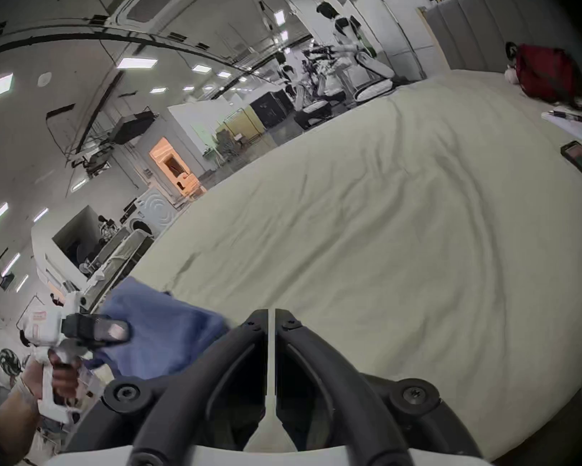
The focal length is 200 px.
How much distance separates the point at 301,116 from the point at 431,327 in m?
3.848

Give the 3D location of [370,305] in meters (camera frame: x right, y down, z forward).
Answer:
(0.074, 0.067, 0.173)

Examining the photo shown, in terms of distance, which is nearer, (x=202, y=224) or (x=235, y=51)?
(x=202, y=224)

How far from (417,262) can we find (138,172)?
28.283ft

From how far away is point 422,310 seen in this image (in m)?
0.142

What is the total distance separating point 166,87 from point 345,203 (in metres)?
8.390

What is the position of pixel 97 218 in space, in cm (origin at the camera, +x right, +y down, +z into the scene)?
(-656.3, -45.3, 479.1)

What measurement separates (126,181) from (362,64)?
27.684 feet

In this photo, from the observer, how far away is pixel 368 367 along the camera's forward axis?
133 millimetres

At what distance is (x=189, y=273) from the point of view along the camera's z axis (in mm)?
426

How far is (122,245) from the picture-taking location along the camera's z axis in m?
1.558

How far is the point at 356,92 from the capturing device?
6.760ft

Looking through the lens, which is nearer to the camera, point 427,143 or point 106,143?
point 427,143

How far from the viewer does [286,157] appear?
0.756 metres

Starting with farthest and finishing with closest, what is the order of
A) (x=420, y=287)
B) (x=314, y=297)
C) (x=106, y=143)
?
(x=106, y=143), (x=314, y=297), (x=420, y=287)

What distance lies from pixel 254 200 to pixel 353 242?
368 millimetres

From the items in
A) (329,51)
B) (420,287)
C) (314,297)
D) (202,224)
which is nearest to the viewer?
(420,287)

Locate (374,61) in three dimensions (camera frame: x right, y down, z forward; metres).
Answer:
(1.025, -1.939, 1.672)

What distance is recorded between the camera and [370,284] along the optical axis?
0.189 m

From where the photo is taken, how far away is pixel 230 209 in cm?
62.5

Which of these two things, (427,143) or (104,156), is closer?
(427,143)

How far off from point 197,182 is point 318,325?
7854 millimetres

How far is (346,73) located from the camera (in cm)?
288.1
